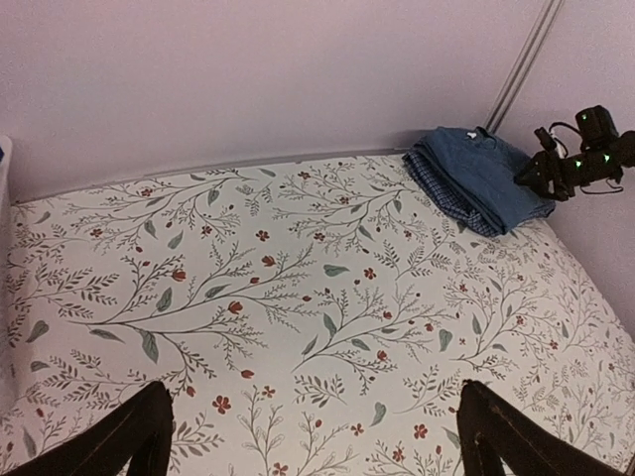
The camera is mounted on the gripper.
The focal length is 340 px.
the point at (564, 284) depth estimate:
50 cm
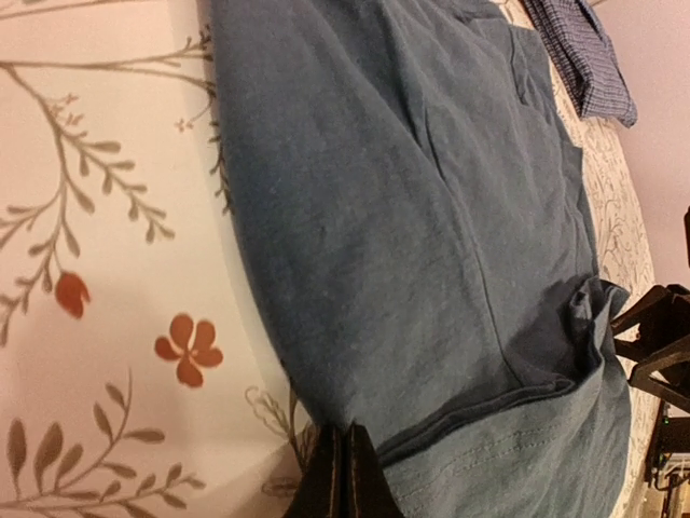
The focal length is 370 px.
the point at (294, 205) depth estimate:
10 cm
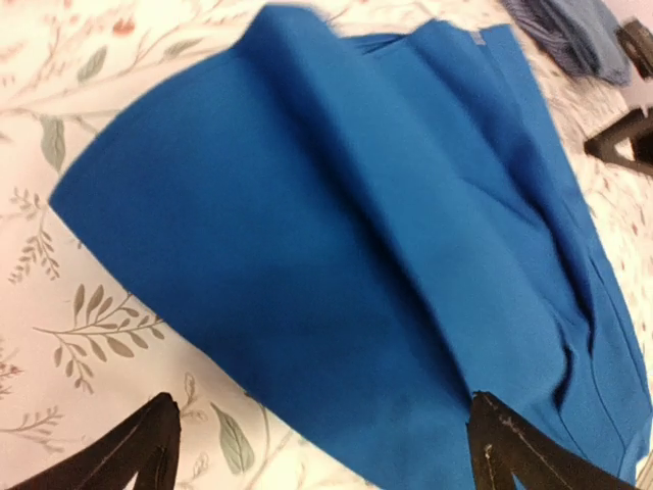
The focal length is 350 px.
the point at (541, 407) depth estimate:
17 cm
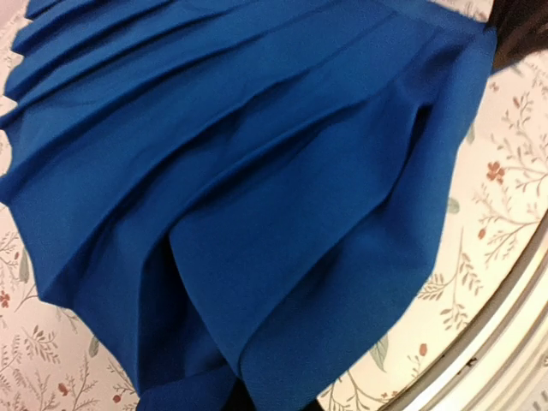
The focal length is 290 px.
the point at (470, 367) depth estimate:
14 cm
